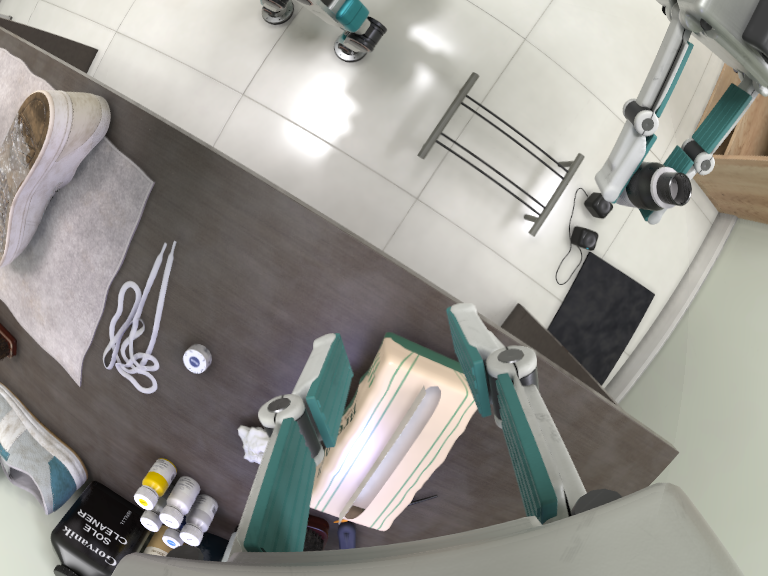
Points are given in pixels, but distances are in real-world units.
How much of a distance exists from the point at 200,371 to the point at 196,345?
28 millimetres

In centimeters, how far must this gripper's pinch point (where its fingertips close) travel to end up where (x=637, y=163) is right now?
19.5

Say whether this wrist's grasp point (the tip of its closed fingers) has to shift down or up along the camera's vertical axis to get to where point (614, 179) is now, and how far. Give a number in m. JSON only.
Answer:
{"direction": "up", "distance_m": 0.103}

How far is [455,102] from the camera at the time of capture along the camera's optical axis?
0.889 metres

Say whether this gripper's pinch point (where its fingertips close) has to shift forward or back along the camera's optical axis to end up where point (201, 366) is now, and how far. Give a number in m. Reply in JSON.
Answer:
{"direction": "forward", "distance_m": 0.206}

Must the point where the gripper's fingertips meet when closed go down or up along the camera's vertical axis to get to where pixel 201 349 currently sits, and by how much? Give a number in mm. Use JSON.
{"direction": "down", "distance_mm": 34}

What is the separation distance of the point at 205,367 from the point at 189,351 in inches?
0.95

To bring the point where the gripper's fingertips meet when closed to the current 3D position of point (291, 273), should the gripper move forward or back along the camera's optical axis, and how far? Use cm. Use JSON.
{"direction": "forward", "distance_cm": 19.4}

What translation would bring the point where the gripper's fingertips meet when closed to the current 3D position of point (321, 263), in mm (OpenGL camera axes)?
(-65, 55, -191)

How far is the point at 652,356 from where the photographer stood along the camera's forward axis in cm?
110.9

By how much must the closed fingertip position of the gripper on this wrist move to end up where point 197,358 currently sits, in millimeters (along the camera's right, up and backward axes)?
(-203, -43, -204)

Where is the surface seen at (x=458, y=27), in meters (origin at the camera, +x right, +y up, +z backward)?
(0.215, 0.751, -0.932)

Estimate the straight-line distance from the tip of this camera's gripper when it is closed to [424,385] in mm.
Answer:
163

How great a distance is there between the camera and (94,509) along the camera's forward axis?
409mm

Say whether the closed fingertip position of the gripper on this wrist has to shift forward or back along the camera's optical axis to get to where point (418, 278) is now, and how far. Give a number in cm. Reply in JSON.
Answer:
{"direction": "forward", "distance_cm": 19.5}

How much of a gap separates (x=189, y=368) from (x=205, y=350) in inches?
1.10

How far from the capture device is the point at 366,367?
15.34 inches

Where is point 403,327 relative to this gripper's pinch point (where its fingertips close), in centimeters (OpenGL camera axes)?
(1.2, -0.7, -20.8)

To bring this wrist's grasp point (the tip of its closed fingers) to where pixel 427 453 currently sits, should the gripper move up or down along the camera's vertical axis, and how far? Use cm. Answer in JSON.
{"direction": "down", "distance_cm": 12.4}

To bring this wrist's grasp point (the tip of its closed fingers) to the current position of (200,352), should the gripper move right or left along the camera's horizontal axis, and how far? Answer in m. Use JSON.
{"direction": "left", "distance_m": 0.199}
